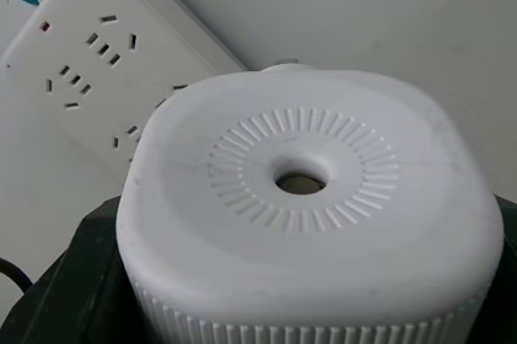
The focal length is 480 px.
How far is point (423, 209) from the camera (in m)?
0.07
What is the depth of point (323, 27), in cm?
22.3
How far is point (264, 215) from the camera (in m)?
0.07
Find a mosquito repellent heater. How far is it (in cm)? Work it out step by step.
Location: (310, 227)
Endpoints: (120, 253), (497, 258)
Size in pixels = sqrt((497 - 120)^2 + (258 - 253)^2) = 377 px
Physical size ≈ 4.9 cm
Distance from the camera = focal length * physical size / size in pixels = 480 * 4.9 / 377 = 6.2 cm
